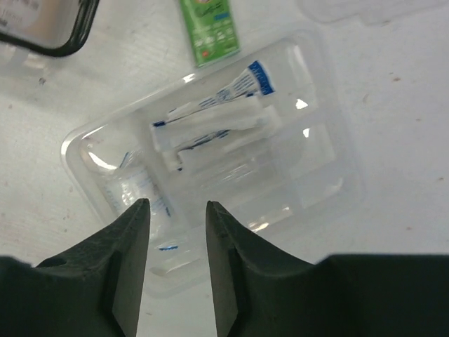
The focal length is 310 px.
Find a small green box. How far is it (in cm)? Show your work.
Pixel: (217, 45)
Opposite edges: (188, 33), (232, 22)
Size in the image = sqrt((232 - 188)^2 + (33 - 22)^2) = 45 px
True size ≈ 3.1 cm
Distance from the camera = focal length * true size / size in the image = 310 * 3.1 / 45 = 21.4 cm
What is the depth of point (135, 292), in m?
0.107
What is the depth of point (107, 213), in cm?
25.7
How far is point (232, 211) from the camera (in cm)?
26.7
